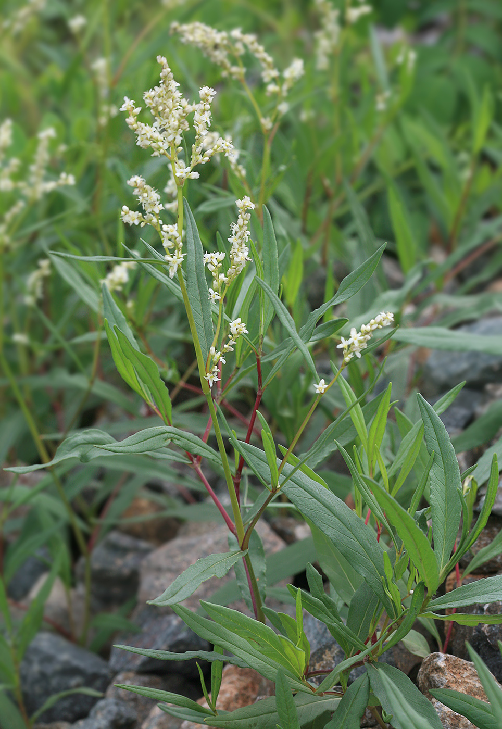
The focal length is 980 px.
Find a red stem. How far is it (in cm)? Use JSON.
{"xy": [214, 497], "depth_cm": 51.7}
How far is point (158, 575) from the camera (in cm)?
75.3
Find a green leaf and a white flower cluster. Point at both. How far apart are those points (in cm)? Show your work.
Green leaf: pixel (441, 485), depth ≈ 50.7 cm
White flower cluster: pixel (175, 127), depth ≈ 47.7 cm
Difference in the image plane ≈ 22.3 cm
Depth difference = 50.7 − 47.7 = 3.0 cm
Total distance = √(difference in the image plane² + depth difference²) = √(22.3² + 3.0²) = 22.5 cm
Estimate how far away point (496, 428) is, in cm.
66.4
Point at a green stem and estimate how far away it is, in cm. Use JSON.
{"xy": [213, 413], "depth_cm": 48.9}
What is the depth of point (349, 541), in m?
0.50
